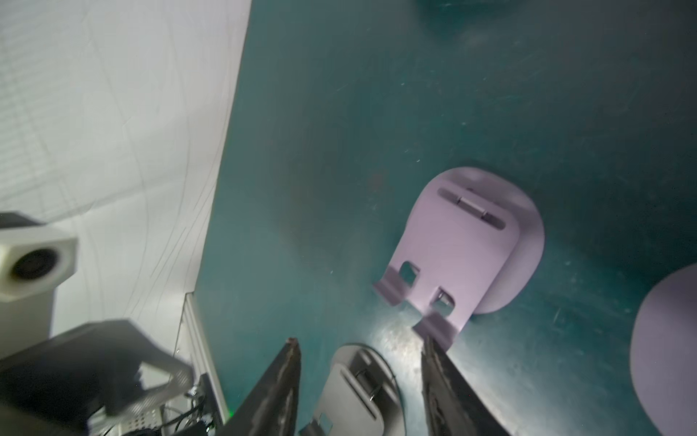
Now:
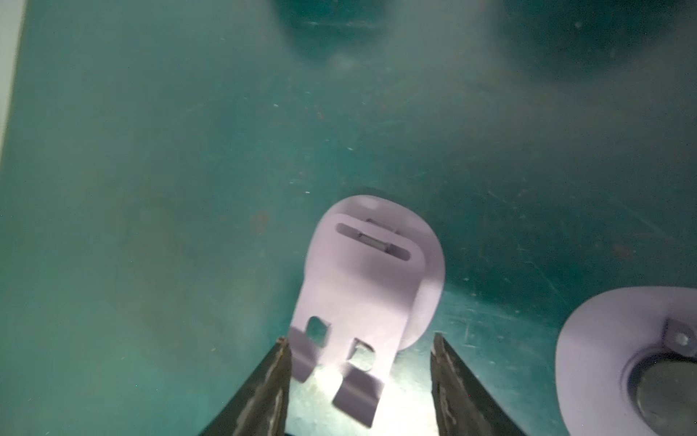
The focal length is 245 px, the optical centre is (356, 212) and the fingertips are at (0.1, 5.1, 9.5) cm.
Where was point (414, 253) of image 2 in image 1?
[509, 224]
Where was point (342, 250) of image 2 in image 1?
[440, 211]
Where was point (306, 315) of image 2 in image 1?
[401, 259]
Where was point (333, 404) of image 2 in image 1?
[413, 329]
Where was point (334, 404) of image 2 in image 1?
[414, 329]
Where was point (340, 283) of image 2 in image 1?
[434, 239]
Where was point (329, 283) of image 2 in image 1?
[424, 237]
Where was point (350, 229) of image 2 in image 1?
[451, 194]
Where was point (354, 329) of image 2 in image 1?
[440, 279]
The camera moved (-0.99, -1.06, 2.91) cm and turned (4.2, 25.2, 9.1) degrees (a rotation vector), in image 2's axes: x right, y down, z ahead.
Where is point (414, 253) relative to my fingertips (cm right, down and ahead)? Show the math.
In image 1: (509, 224)
Lens distortion: small
Corrected for the turn = (509, 224) rotated by (-4.2, -25.2, -9.1) degrees = (387, 226)
Parallax in x = 387 - 414 = -27 px
Pixels from centre = 387 - 356 = 31 px
Depth = (focal length · move right - pixels from centre · move ahead) / parallax = (245 · (-0.99) - 31 · 2.91) / (-27) = (-242.55 - 90.21) / (-27) = -332.76 / (-27) = 12.3 cm
Right of the camera ≈ 2.9 cm
Down from the camera ≈ 1.9 cm
From the fingertips = (right, down, depth) - fingertips = (2.9, 1.9, 12.3) - (0.1, 5.1, 9.5) = (2.8, -3.2, 2.8) cm
Would the fingertips close on that exact spot? no
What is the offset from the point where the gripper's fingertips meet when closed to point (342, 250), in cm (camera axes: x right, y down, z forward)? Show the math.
In image 1: (440, 211)
Lens distortion: small, but non-square pixels can throw off triangulation
Estimated depth ≈ 13.2 cm
Right of the camera ≈ -0.8 cm
Down from the camera ≈ 1.9 cm
From the fingertips = (right, down, depth) - fingertips = (-0.8, 1.9, 13.2) - (0.1, 5.1, 9.5) = (-0.9, -3.2, 3.7) cm
Would the fingertips close on that exact spot? no
